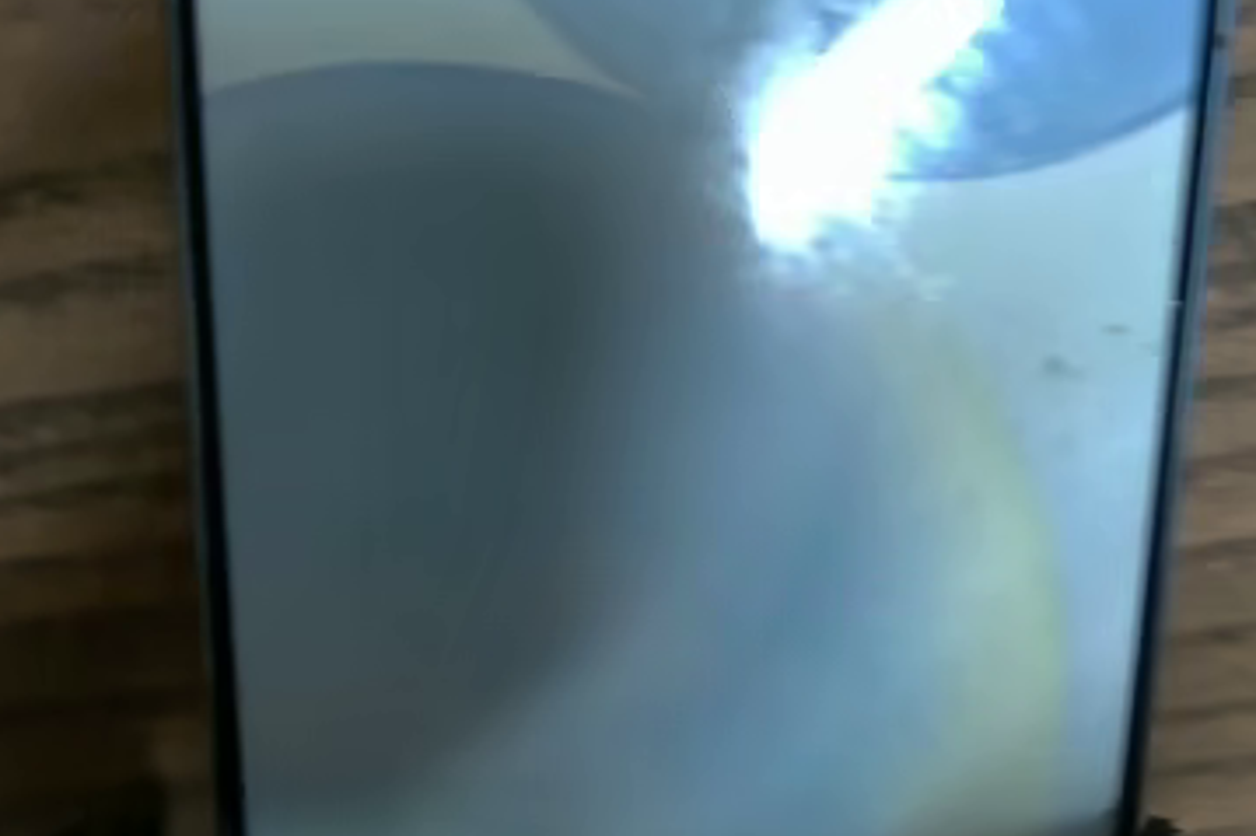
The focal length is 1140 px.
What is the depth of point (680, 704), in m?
0.089
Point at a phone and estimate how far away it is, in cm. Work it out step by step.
Pixel: (683, 554)
Edges: (201, 482), (1173, 482)
Apparent span = 1173 - 201 = 972 px
Real span ≈ 7.5 cm
Distance = focal length · real span / apparent span = 1140 · 7.5 / 972 = 8.8 cm
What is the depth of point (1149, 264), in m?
0.086
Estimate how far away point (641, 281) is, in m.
0.082
